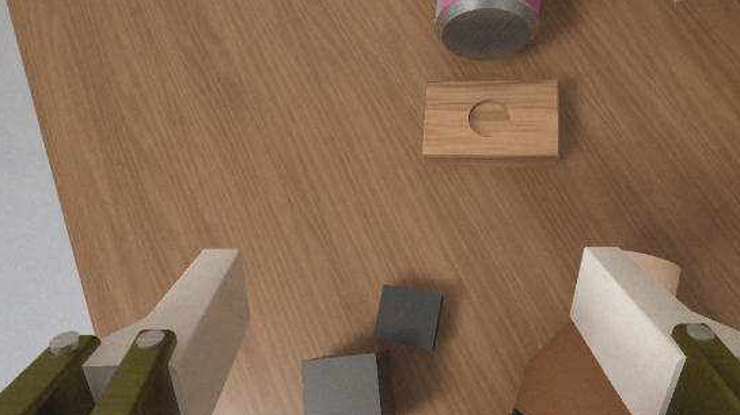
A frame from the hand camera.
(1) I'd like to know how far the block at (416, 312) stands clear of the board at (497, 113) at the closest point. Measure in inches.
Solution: 2.7
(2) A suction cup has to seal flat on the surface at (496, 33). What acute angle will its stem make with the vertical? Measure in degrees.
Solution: 90
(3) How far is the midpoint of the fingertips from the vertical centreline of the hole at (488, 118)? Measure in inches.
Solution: 3.8
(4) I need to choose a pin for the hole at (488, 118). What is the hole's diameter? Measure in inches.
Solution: 0.8
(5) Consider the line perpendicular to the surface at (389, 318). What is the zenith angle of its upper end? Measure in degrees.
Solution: 0
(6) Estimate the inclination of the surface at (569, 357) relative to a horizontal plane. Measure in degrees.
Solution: 55
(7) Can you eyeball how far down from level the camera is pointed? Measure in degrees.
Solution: 71
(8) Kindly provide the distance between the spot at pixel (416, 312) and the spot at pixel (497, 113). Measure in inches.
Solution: 4.4
